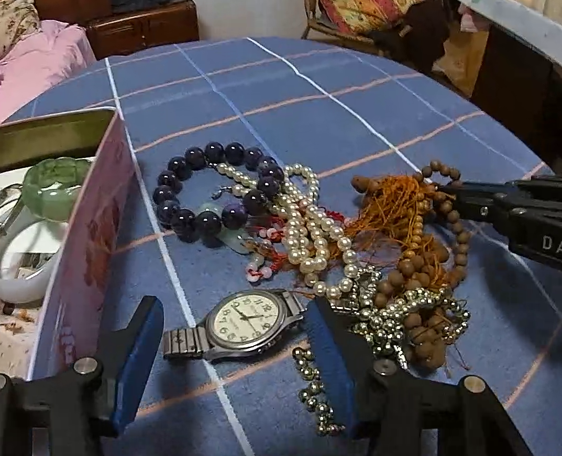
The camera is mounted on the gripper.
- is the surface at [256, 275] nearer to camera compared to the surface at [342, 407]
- No.
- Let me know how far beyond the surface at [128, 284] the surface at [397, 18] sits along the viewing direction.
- 891 millimetres.
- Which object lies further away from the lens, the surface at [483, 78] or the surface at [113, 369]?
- The surface at [483, 78].
